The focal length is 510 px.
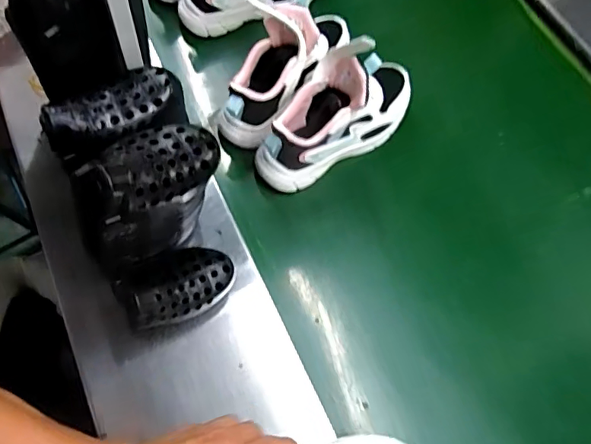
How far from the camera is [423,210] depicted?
0.72 m

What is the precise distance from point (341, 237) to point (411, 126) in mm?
189

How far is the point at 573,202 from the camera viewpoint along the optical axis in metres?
0.73

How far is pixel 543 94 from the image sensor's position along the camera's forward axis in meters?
0.78

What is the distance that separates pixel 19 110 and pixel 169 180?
53.0 centimetres

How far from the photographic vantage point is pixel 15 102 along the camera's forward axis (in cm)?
80.9

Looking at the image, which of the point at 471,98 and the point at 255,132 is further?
the point at 471,98

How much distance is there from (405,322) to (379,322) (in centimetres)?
3.2

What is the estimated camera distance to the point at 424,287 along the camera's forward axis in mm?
693

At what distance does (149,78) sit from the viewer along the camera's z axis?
509 millimetres

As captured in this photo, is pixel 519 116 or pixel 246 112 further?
pixel 519 116

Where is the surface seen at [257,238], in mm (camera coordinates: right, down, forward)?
(-55, 22, 675)

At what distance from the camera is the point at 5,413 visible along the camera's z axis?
1.062 ft

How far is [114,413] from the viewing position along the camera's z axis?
1.767ft

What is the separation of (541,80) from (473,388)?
446 millimetres

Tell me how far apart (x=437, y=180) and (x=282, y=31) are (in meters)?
0.29

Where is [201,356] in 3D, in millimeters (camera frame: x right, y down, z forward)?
(-110, 154, 576)

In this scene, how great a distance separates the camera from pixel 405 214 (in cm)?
71.5

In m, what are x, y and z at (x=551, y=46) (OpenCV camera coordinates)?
(0.366, -0.258, 0.818)

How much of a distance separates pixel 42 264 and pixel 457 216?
35.90 inches
